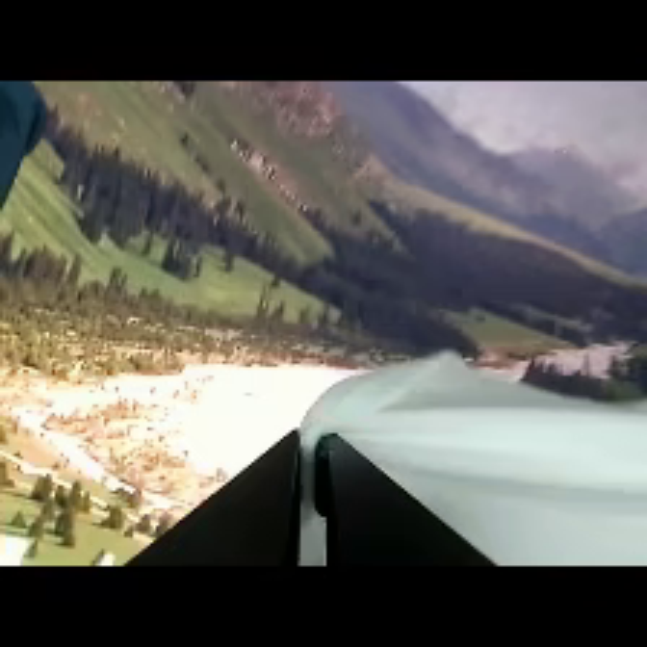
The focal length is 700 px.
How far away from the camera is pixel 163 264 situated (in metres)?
0.50

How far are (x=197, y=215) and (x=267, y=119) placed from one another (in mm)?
105

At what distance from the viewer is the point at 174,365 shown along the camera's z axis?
18.72 inches

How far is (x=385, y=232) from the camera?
1.874 feet

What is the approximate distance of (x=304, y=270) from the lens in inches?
21.05

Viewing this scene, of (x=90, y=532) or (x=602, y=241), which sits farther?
(x=602, y=241)

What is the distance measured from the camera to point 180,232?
0.51 m

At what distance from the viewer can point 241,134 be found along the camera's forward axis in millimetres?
545

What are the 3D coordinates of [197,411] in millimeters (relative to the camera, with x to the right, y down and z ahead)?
(-71, 52, 472)

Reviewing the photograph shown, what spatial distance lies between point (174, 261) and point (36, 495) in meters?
0.18

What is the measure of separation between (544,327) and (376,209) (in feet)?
0.58

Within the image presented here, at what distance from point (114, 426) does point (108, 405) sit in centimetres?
1.4

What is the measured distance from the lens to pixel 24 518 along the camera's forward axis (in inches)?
16.78

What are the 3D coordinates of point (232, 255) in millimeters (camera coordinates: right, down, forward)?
(-51, -60, 516)

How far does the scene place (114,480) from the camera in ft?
1.46

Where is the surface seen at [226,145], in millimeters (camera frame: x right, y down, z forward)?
(-58, -147, 537)

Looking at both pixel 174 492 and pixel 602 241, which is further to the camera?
pixel 602 241

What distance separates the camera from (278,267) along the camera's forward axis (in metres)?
0.53

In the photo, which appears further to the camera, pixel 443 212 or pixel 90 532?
pixel 443 212

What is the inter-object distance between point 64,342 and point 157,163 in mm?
151

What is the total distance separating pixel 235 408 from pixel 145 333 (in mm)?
80
